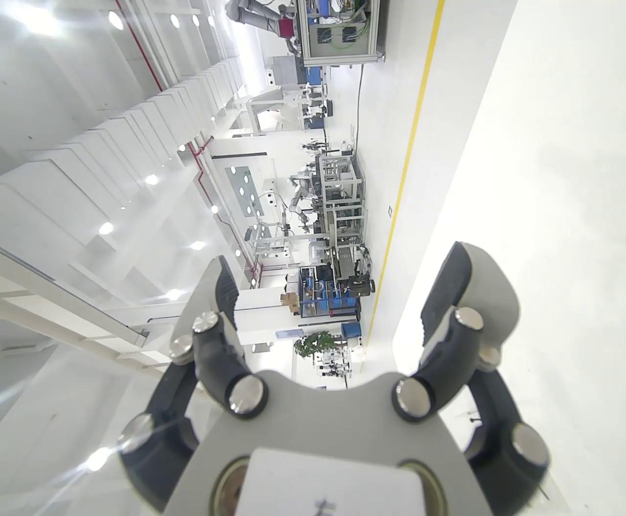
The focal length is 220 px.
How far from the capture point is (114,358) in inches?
163.05

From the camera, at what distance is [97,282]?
3656 millimetres

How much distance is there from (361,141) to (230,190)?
5.520 metres

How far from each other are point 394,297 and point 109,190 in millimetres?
4768

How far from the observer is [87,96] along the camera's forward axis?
3959 mm

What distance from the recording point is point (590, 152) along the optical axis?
186 mm

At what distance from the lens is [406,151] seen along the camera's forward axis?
2191mm

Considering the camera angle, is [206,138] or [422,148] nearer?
[422,148]

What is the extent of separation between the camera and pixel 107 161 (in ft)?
11.430

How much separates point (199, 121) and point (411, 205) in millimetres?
5840

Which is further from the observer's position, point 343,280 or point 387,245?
point 343,280

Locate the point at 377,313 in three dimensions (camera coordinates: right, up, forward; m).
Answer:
(0.874, -1.384, 4.141)

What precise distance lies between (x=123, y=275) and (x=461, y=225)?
5414mm

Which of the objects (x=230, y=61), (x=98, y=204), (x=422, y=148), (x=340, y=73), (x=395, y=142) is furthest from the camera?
(x=230, y=61)

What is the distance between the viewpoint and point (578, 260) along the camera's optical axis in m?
0.197

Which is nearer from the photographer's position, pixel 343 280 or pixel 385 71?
pixel 385 71

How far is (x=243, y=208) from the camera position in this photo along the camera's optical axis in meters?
7.955

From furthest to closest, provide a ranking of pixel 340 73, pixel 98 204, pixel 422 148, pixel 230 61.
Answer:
pixel 230 61 → pixel 340 73 → pixel 98 204 → pixel 422 148

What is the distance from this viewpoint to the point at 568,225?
206 millimetres

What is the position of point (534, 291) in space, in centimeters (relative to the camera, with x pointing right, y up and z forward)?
(22.5, -5.6, 24.2)

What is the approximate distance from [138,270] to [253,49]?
698.0 cm

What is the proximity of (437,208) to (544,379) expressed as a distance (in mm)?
1661

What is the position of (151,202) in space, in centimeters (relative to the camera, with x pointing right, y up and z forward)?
(-402.5, 86.5, 485.4)
